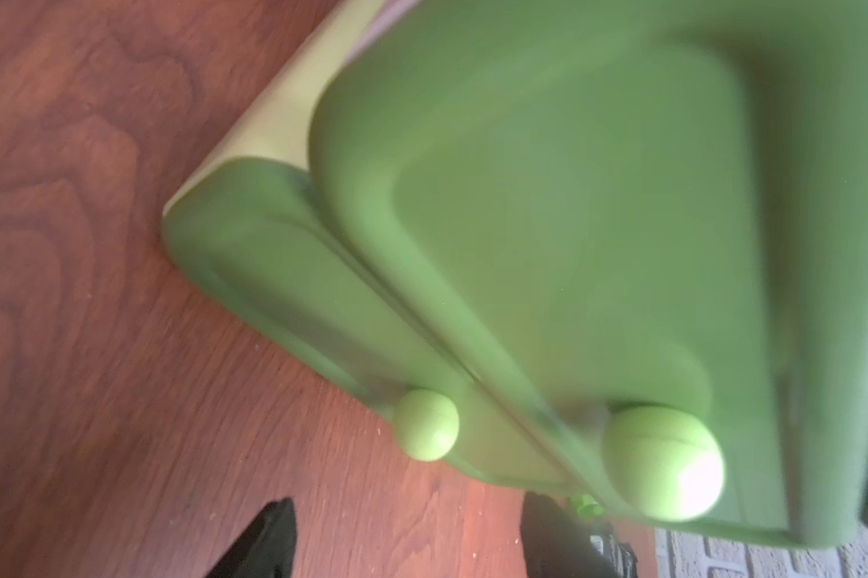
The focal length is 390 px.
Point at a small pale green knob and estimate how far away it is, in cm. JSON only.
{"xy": [663, 457], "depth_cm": 7.7}
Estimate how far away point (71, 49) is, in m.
0.11
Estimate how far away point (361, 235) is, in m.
0.06
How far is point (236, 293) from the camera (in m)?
0.12
